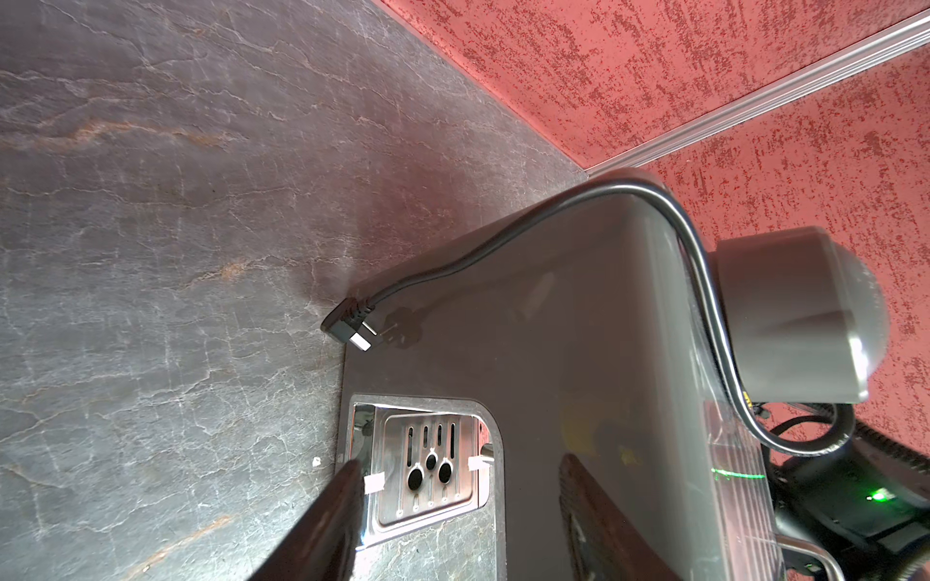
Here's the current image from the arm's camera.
Q: Need depth of the drip tray at 418,451 from the camera.
A. 0.515 m
B. 0.306 m
A: B. 0.306 m
Q: Which way is the drip tray at 418,451 from the gripper, left or right?
A. left
B. right
A: A. left
